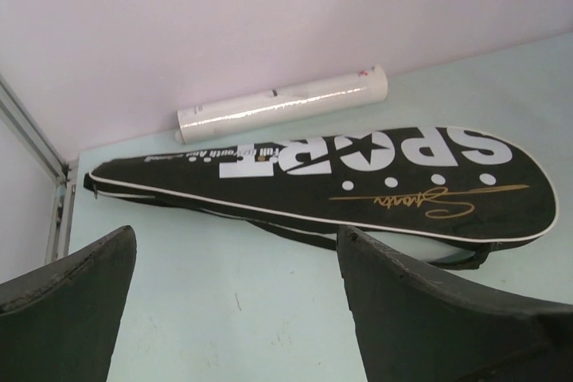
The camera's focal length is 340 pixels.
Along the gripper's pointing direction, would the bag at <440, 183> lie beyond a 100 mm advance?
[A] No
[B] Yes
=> B
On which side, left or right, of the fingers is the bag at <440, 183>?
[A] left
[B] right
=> B
